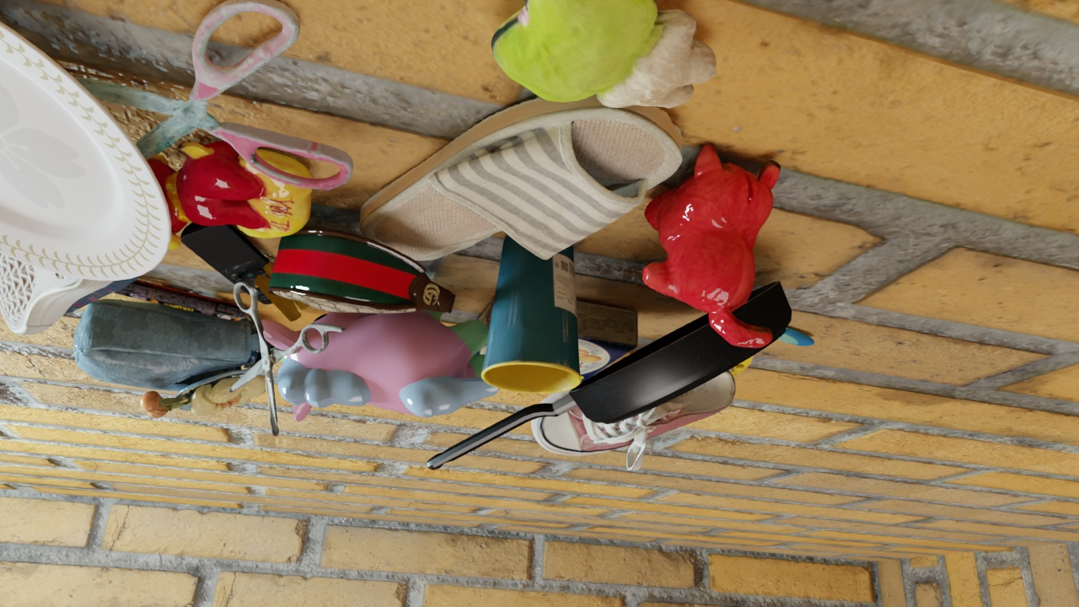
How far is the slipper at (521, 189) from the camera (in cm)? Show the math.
Edges: (403, 254), (663, 109)
True size across the view ≈ 20.9 cm
Size in the image = √((663 - 403)² + (254 - 109)²) = 298 px
Focal length ≈ 770 px
Depth = focal length · true size / size in the image = 770 · 20.9 / 298 = 54.0 cm
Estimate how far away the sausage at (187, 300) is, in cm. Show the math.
Edges: (125, 286), (244, 314)
True size across the view ≈ 12.3 cm
Size in the image = √((244 - 125)² + (314 - 286)²) = 122 px
Depth = focal length · true size / size in the image = 770 · 12.3 / 122 = 77.6 cm
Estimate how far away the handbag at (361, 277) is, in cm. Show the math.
Edges: (273, 261), (454, 296)
True size across the view ≈ 15.2 cm
Size in the image = √((454 - 273)² + (296 - 261)²) = 184 px
Depth = focal length · true size / size in the image = 770 · 15.2 / 184 = 63.6 cm
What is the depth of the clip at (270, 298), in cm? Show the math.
Edges: (263, 268), (294, 321)
True size across the view ≈ 5.5 cm
Size in the image = √((294 - 263)² + (321 - 268)²) = 61 px
Depth = focal length · true size / size in the image = 770 · 5.5 / 61 = 69.4 cm
